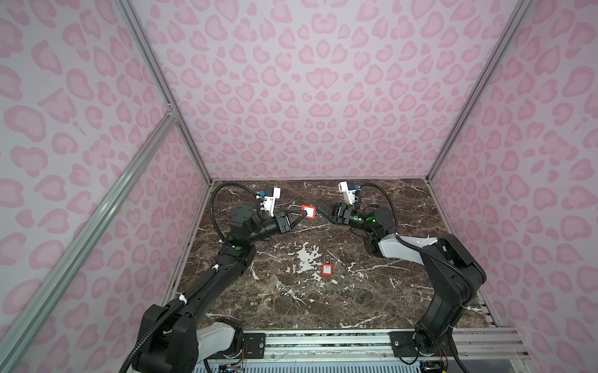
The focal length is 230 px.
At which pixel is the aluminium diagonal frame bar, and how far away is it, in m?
(75, 245), 0.546 m
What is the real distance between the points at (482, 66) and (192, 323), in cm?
118.1
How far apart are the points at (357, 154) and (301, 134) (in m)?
0.30
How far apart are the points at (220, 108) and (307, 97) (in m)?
0.36
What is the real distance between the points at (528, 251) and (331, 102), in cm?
85.0
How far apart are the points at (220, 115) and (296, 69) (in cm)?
37.9
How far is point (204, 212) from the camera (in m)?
1.10
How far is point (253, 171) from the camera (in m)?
1.24
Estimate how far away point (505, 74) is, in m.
0.80
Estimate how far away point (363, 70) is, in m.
0.87
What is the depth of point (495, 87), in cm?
83.9
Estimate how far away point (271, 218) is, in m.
0.68
